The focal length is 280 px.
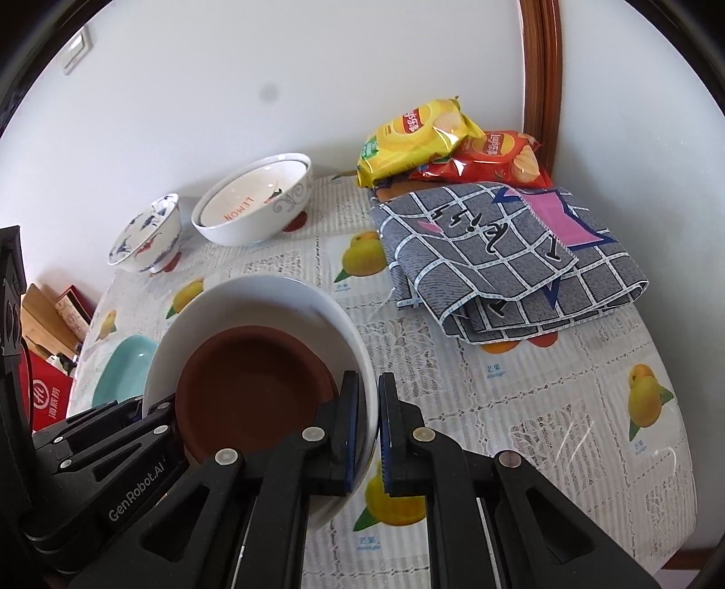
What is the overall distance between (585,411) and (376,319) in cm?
21.4

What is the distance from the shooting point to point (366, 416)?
96mm

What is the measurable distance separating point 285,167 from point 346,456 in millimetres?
450

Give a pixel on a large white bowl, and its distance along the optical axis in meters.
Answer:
[272, 299], 0.132 meters

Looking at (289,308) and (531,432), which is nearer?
(289,308)

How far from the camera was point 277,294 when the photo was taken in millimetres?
130

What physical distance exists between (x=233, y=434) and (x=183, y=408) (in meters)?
0.026

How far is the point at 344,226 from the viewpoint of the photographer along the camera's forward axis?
1.170 feet

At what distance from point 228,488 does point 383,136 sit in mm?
420

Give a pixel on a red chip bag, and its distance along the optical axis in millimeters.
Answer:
(499, 153), 303 millimeters

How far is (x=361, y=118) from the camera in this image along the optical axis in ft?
1.310

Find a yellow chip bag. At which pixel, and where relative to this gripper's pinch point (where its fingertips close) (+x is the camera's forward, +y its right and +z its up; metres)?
(417, 136), offset (0.184, 0.062, 0.264)

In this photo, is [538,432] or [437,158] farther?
[437,158]

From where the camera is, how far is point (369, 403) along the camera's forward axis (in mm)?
91

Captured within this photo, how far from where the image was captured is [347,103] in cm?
37.5

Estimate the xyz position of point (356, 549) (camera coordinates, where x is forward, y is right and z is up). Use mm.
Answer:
(149, -9, -178)

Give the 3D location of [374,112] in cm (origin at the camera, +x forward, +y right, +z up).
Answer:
(39.4, 0.9, 33.8)

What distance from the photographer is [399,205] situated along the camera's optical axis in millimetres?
285

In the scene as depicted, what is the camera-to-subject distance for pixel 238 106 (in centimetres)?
34.0

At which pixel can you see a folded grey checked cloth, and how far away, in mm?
(512,253), 247 mm

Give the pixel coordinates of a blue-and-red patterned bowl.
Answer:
(144,236)

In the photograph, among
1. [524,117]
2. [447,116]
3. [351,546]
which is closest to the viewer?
[351,546]

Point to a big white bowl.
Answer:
(253, 209)
